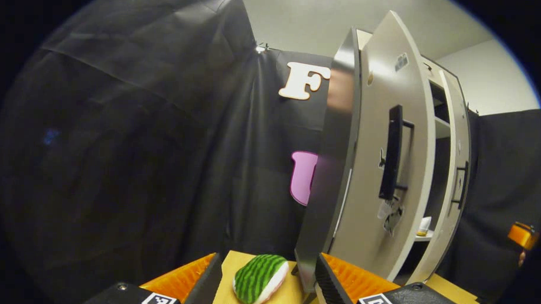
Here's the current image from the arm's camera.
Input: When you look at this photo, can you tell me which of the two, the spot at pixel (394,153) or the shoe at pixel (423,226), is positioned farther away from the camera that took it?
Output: shoe at pixel (423,226)
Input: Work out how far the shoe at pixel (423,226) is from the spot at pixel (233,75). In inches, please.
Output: 41.4
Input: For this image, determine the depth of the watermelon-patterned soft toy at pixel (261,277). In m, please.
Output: 0.423
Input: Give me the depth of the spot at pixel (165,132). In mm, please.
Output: 428
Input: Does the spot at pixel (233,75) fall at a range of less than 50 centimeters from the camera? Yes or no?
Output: no
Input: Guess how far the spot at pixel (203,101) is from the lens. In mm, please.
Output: 606
